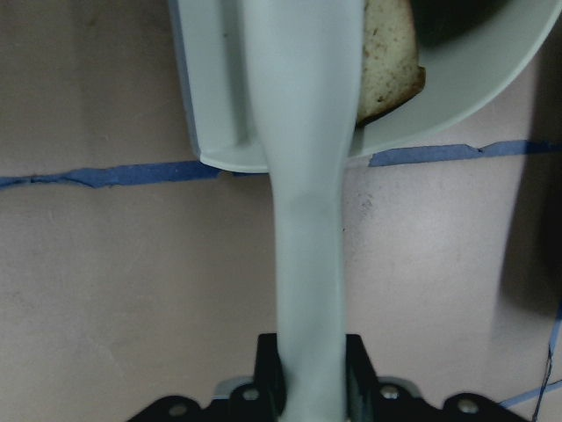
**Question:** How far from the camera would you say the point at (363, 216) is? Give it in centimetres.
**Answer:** Its depth is about 25.3 centimetres.

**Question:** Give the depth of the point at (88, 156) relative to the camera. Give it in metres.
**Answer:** It's roughly 0.188 metres from the lens.

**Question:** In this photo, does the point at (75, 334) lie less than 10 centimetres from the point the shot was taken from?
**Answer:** Nope

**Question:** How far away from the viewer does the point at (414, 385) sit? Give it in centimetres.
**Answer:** The camera is 11.3 centimetres from the point at (414, 385).

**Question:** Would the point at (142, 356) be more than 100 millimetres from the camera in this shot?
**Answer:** Yep

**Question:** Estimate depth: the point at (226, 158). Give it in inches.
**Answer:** Around 7.8 inches.

